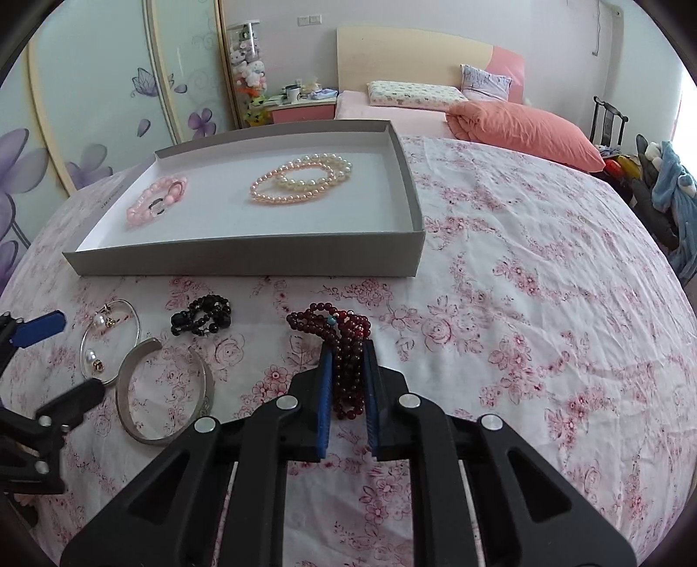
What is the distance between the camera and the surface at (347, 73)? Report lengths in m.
1.537
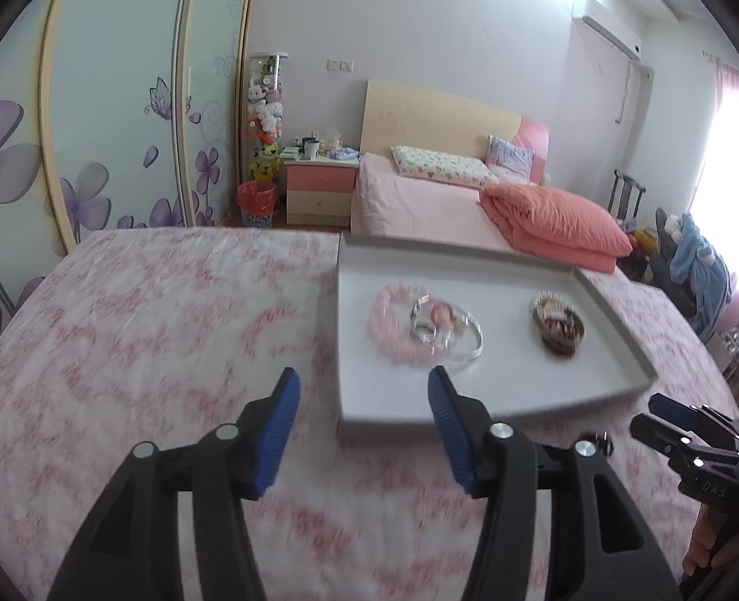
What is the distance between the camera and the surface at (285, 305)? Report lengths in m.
0.260
